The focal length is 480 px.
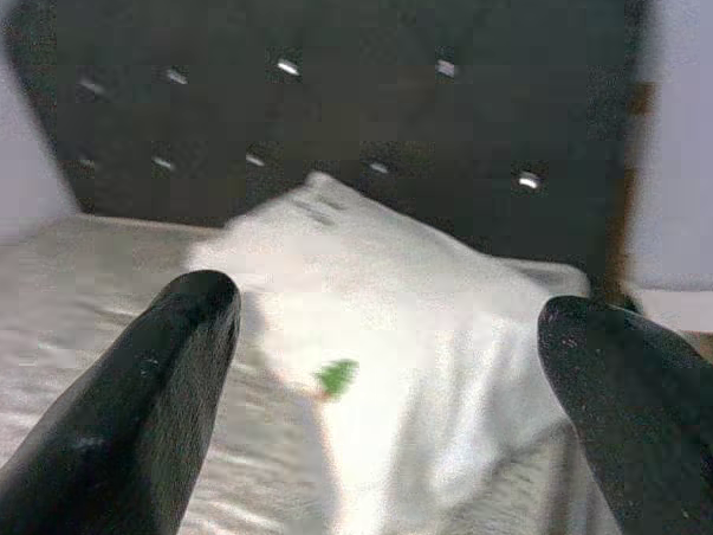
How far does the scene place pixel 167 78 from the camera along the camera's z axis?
38.55 inches

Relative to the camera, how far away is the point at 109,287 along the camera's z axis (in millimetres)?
967

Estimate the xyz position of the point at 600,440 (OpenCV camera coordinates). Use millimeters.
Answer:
(42, 30, 82)

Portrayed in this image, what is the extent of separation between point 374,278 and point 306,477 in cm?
23.8

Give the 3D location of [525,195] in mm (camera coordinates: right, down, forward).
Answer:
(286, -121, 811)

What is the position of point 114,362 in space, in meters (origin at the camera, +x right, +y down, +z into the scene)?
(-0.035, 0.014, 0.069)

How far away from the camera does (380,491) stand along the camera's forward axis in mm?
437

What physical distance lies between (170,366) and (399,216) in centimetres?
68.8

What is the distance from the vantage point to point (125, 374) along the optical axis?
0.066 metres

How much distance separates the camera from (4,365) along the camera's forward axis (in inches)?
31.17

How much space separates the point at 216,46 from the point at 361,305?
0.627 m

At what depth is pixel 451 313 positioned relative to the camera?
525 mm

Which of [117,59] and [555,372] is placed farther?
[117,59]

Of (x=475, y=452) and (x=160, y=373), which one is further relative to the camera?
(x=475, y=452)

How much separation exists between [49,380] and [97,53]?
687mm

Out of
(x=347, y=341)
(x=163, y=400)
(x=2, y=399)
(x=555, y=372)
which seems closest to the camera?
(x=163, y=400)

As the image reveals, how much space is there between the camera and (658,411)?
0.214 feet

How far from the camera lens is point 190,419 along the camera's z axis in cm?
7.8

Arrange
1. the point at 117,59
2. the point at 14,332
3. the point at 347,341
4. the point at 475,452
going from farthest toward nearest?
1. the point at 117,59
2. the point at 14,332
3. the point at 347,341
4. the point at 475,452

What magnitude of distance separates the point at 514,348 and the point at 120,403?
0.488 metres

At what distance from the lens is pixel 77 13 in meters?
0.988

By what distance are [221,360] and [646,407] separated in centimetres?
7.3

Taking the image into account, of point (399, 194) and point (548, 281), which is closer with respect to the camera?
point (548, 281)
